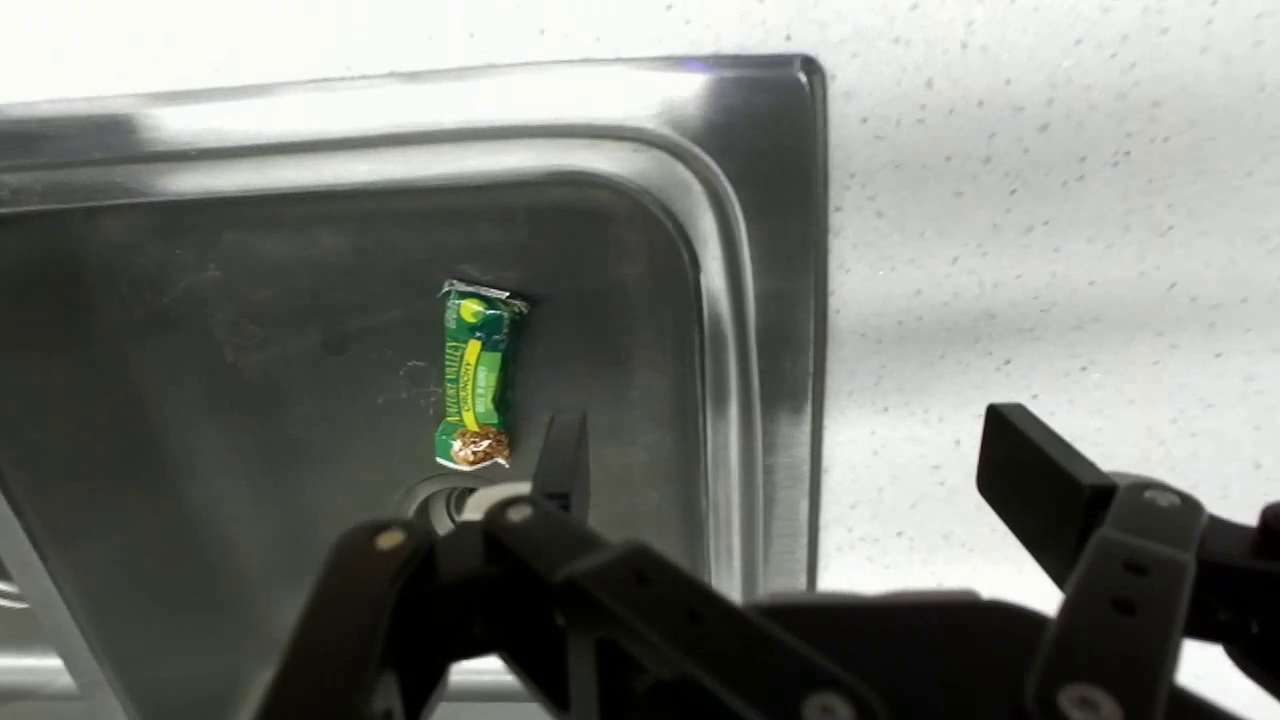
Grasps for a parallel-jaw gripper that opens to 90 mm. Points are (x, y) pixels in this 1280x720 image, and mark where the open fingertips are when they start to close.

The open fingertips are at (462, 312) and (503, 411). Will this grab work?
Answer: No

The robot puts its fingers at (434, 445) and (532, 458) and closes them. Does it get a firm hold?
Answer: No

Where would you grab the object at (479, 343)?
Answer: [[437, 372], [525, 388]]

